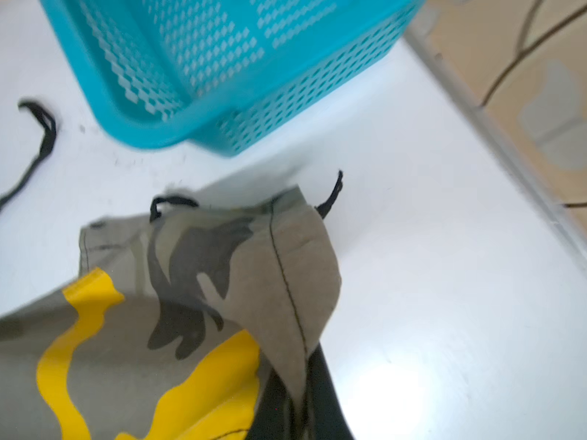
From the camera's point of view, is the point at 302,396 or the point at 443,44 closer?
the point at 302,396

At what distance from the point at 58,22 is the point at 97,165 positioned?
0.120m

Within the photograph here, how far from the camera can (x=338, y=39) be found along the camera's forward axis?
12.6 cm

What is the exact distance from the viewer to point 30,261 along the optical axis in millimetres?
219

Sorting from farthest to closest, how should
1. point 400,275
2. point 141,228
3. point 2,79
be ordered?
point 2,79
point 141,228
point 400,275

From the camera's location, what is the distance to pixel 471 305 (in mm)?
190

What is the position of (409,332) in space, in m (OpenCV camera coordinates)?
(0.088, 0.080, 0.188)

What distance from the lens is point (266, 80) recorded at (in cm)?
12.3

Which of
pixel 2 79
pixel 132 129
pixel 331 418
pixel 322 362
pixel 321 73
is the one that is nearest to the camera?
pixel 331 418

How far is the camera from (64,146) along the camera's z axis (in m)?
0.241

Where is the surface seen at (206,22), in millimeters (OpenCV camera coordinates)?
(-93, -199, 261)

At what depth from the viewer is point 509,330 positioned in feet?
0.608

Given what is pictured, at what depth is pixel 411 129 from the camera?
0.222 metres

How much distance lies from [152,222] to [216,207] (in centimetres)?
5.9

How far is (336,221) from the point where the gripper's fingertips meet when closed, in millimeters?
129

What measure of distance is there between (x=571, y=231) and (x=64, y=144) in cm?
50.4

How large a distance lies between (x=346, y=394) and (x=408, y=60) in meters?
0.281

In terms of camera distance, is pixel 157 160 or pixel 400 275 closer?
pixel 400 275

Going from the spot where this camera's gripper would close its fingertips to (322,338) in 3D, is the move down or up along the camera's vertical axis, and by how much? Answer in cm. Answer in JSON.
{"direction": "down", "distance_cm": 3.6}

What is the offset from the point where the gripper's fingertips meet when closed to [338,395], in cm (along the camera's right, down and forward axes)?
(3.3, 7.2, 8.8)

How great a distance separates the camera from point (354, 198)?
0.695 ft

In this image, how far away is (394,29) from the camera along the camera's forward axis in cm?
18.3

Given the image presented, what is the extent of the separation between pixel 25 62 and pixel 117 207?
0.204 meters

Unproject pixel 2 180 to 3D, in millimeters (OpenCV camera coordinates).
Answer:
(-279, -35, 237)

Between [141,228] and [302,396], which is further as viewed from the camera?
[141,228]

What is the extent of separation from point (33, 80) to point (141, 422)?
0.331 m

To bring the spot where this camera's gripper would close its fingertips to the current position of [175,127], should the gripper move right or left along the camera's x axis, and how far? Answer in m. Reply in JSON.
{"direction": "left", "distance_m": 0.057}
